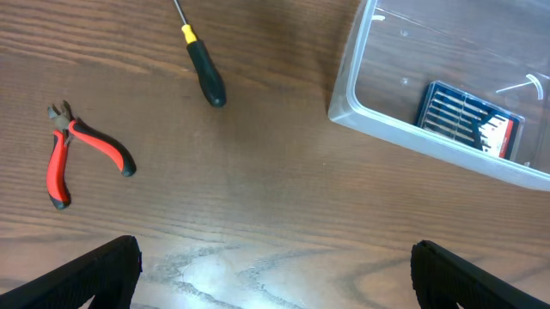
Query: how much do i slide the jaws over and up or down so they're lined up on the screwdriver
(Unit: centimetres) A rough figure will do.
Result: left by 7 centimetres, then up by 1 centimetre
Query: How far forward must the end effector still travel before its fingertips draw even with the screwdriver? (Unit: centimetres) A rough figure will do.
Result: 24 centimetres
